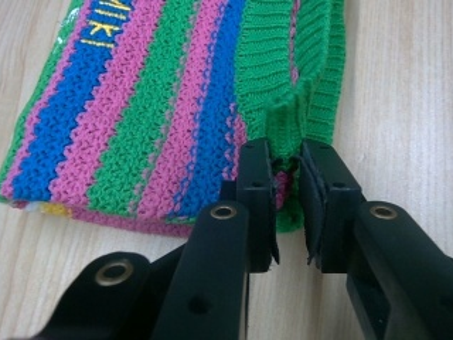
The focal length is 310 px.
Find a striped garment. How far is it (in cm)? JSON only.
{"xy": [177, 78], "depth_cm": 13.1}
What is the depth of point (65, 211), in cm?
12.2
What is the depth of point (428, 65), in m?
0.128
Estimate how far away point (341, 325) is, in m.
0.101
